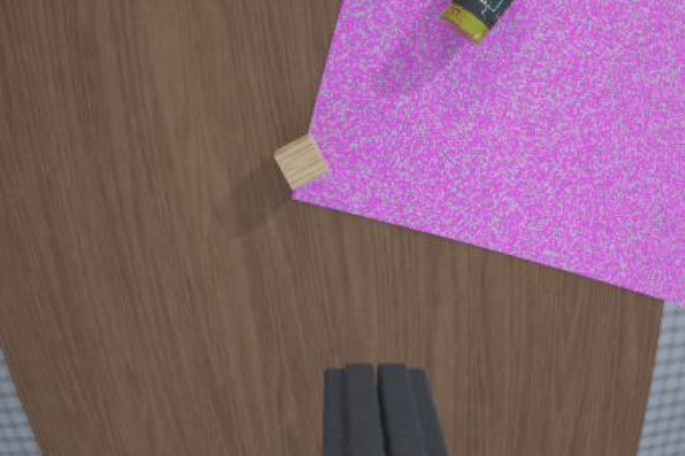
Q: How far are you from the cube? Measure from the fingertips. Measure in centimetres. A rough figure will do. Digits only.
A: 29
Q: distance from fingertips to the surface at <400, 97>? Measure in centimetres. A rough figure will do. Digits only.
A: 32
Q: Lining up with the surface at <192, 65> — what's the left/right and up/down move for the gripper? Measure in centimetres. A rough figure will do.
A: left by 11, up by 8
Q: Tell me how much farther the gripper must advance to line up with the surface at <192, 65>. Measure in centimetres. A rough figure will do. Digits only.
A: 31
